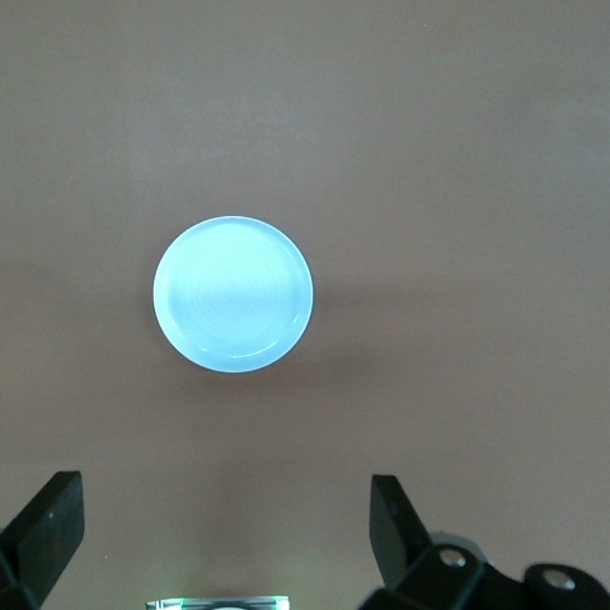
Prompt: Along the approach axis only, how far from the fingertips to the blue plate at 234,296, in cm? Digits only.
Response: 43

Prompt: Please tell me how far I should go up or down in the tool frame to center on the blue plate at 234,296. Give it in cm.
Response: 2 up

